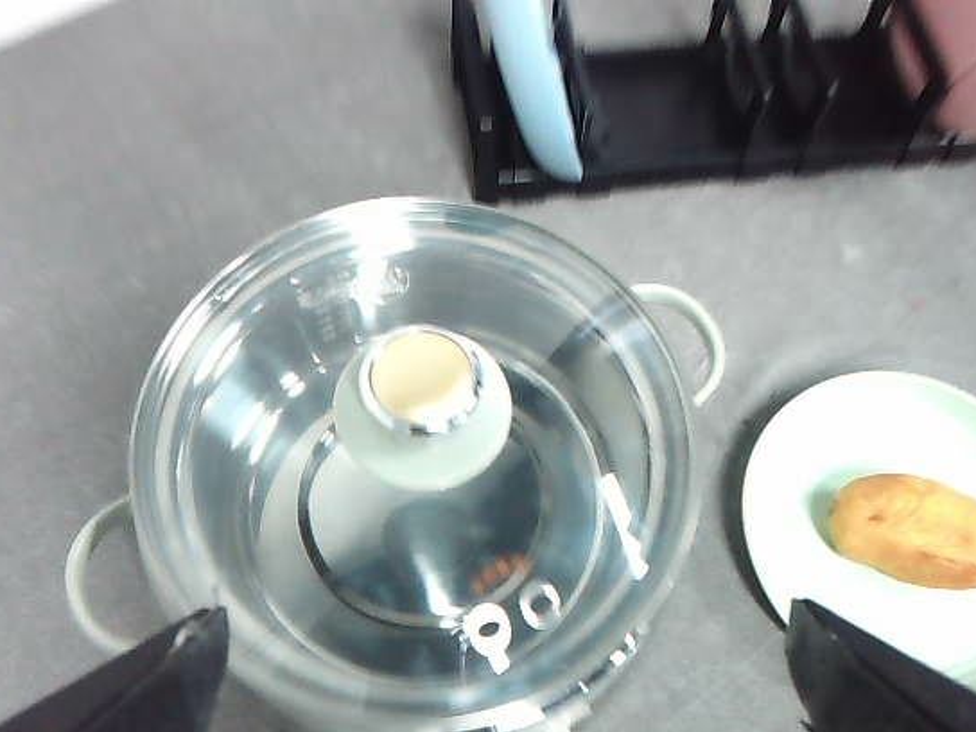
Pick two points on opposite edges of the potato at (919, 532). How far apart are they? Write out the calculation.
Actual span ≈ 5.9 cm
Edges: (903, 581), (936, 482)
Span in pixels = √((936 − 903)² + (581 − 482)²) = 104 px
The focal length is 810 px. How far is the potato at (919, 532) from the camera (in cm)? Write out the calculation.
Depth = focal length × actual span ÷ span in pixels = 810 × 5.9 ÷ 104 = 46.0 cm
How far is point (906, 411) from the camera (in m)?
0.538
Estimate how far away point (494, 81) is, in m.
0.539
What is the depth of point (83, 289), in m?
0.527
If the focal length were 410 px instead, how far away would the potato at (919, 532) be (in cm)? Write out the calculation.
Depth = focal length × actual span ÷ span in pixels = 410 × 5.9 ÷ 104 = 23.3 cm
